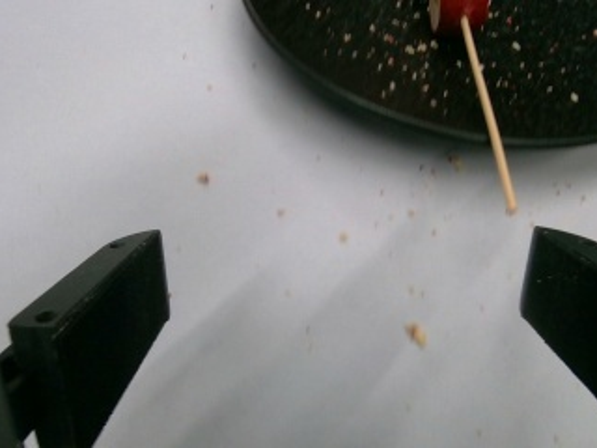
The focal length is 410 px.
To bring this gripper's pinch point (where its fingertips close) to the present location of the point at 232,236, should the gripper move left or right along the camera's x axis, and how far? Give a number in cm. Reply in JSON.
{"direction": "left", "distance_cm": 3.4}

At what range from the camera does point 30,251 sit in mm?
135

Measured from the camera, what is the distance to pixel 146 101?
0.170 meters

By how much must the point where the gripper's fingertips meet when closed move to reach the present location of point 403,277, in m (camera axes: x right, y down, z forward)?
(0.024, 0.011, 0.022)

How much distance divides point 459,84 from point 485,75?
1.5 cm

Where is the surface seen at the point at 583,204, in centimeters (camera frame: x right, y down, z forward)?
(10.8, -0.7, 15.1)

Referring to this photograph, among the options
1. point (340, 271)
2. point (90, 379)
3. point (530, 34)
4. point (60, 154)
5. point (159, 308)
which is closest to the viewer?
point (90, 379)

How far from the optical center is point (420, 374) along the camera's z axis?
12.0cm

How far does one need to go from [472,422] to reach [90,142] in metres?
0.164

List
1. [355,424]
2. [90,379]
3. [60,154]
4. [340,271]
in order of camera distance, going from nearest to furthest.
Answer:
1. [90,379]
2. [355,424]
3. [340,271]
4. [60,154]

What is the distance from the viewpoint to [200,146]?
15.9 centimetres

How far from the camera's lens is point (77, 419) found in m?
0.062

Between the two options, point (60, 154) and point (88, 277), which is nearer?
point (88, 277)

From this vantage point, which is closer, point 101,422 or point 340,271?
point 101,422

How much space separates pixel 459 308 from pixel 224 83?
0.131m

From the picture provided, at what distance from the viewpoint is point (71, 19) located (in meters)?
0.194

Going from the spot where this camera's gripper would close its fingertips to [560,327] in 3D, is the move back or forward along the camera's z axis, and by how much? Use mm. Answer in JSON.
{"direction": "back", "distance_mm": 31}

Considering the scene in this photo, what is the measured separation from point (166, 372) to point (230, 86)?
11.8cm

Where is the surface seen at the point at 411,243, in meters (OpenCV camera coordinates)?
(0.039, 0.007, 0.141)

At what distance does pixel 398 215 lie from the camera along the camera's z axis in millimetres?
146

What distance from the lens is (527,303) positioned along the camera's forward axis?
92mm

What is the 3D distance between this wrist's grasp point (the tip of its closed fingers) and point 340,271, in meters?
0.025

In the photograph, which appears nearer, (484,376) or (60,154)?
(484,376)

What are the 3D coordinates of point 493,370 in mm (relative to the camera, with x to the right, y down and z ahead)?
(59, 44, 121)

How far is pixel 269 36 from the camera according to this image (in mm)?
156

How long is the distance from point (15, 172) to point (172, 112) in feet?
0.204
